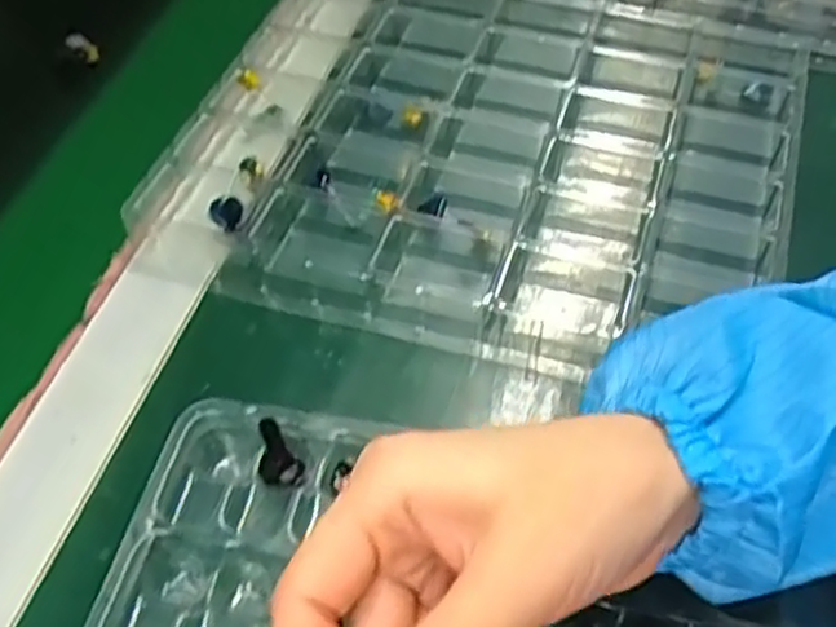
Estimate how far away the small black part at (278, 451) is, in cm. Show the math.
Edge pixels: (273, 418), (273, 486)
Actual size: about 2.6 cm
Apparent size = 486 - 418 = 68 px
Focal length: about 850 px
Depth = focal length * actual size / apparent size = 850 * 2.6 / 68 = 32.5 cm
